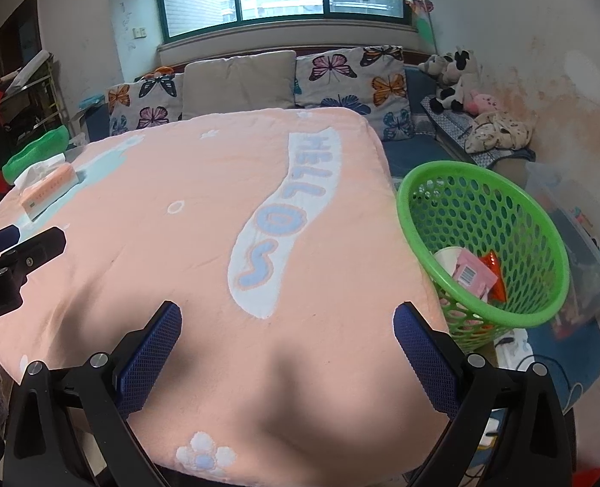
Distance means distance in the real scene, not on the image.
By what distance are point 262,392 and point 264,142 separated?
404 mm

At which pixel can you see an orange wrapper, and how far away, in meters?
[495, 272], 0.322 meters

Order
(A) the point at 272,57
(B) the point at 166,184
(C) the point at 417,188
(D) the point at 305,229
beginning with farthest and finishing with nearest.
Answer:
(A) the point at 272,57, (B) the point at 166,184, (C) the point at 417,188, (D) the point at 305,229

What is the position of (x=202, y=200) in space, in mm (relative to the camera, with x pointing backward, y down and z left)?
(-326, -55, 127)

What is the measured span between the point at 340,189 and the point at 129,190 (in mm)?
337

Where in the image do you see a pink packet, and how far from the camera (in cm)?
(472,275), 32.1 cm

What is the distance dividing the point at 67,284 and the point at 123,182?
0.24m

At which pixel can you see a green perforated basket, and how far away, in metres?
(495,210), 0.345 metres

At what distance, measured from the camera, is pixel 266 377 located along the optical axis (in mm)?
169

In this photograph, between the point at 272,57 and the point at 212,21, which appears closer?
the point at 272,57

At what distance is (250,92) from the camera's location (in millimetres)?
1063

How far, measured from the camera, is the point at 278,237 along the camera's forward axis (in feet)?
0.89

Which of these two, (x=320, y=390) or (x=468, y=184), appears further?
(x=468, y=184)

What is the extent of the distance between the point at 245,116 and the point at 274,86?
64.2 centimetres

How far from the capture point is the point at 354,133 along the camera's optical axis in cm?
45.9

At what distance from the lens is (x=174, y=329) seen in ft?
0.32

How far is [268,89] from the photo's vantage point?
1.06 m

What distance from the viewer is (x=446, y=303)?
0.767 ft

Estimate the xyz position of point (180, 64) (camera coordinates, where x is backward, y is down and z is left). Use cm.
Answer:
(-157.5, -140.1, 93.0)

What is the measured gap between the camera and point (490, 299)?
340mm

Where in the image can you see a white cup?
(446,260)
